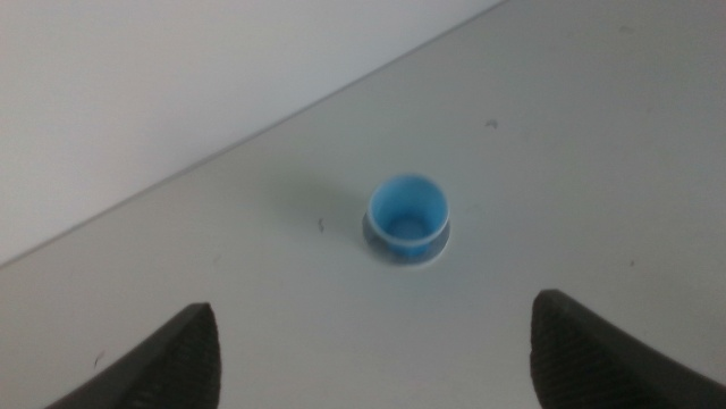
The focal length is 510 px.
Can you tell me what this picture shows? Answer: A blue cup sits on a plain, pale grey surface with a few small dark marks, seen from above between two dark, blurry gripper fingers.
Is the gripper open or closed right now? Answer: The gripper is open.
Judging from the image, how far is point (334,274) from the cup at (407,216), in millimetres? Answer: 97mm
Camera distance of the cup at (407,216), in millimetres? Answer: 533mm
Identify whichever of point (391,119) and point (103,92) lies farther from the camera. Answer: Point (391,119)
